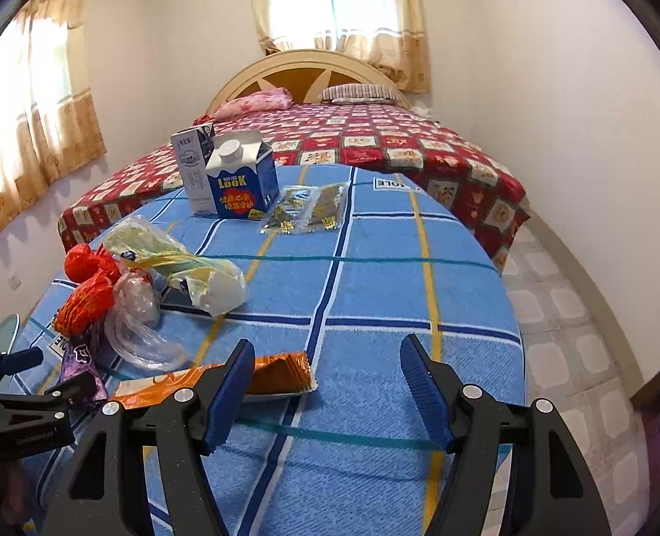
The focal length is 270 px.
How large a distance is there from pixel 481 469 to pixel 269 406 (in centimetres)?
12.1

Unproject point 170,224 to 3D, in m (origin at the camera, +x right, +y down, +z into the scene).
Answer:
(-0.231, -0.065, 0.339)

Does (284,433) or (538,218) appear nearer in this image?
(284,433)

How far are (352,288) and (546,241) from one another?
163.6 cm

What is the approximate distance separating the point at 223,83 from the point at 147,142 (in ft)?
3.11

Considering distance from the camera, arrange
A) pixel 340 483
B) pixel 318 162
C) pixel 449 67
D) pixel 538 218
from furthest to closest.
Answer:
pixel 449 67 → pixel 538 218 → pixel 318 162 → pixel 340 483

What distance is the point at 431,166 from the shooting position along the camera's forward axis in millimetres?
511

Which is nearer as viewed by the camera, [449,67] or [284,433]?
[284,433]

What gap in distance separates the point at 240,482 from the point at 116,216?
35.30 inches

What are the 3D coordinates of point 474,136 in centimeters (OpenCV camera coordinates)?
(134.0, -121.8, 200.6)

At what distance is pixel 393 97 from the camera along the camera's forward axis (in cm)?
176.3

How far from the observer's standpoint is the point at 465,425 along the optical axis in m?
0.06

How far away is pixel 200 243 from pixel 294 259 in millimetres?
127

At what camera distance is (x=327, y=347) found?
0.17 meters

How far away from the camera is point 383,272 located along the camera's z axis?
0.22 metres

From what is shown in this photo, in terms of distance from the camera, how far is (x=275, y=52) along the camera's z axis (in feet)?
5.98

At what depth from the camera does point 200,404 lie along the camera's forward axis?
6.9 centimetres

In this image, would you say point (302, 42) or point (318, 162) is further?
point (302, 42)

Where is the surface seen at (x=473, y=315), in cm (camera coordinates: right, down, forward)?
(10.1, 3.3, 16.9)

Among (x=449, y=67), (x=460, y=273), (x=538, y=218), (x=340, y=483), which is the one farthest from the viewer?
(x=449, y=67)

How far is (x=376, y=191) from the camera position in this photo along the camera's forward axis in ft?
1.09

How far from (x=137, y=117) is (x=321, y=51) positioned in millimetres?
1829

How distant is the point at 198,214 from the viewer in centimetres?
36.4
